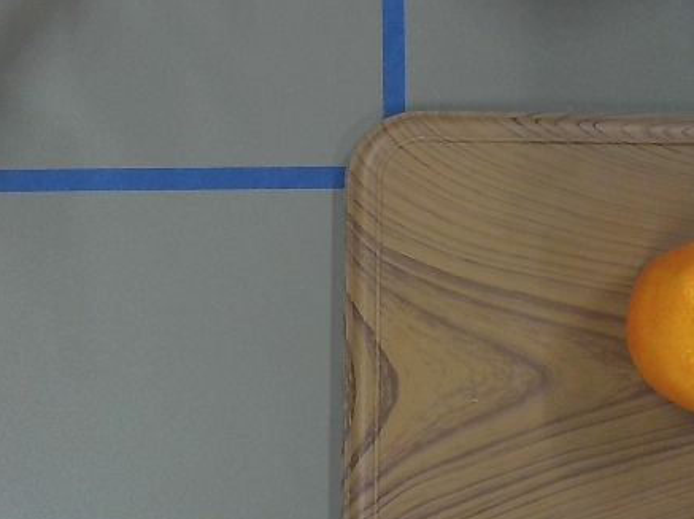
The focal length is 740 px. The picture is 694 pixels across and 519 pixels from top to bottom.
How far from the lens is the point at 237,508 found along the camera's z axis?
332 mm

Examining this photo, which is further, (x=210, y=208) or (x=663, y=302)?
(x=210, y=208)

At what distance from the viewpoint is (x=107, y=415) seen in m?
0.331

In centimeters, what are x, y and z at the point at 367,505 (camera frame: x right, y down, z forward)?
(0.9, 10.6, 32.4)

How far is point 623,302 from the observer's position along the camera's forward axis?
0.327 metres

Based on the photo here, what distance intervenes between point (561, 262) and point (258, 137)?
0.145 metres

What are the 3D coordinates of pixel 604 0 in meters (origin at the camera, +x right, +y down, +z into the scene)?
(0.117, -0.118, 0.334)

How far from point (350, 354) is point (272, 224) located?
0.067m

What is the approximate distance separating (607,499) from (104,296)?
238mm

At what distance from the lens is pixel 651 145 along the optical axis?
325mm

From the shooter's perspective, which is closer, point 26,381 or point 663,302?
point 663,302

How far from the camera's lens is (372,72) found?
332 millimetres

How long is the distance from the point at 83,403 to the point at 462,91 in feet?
0.725

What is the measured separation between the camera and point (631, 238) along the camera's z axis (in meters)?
0.326

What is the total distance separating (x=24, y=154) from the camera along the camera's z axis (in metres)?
0.328

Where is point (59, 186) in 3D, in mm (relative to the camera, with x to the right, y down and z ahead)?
(-130, -33, 329)

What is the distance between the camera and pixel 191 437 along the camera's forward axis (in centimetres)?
33.2

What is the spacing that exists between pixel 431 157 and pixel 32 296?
18.8cm

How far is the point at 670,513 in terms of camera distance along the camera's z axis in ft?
1.076

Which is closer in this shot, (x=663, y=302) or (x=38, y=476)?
(x=663, y=302)

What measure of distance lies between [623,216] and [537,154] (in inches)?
1.82
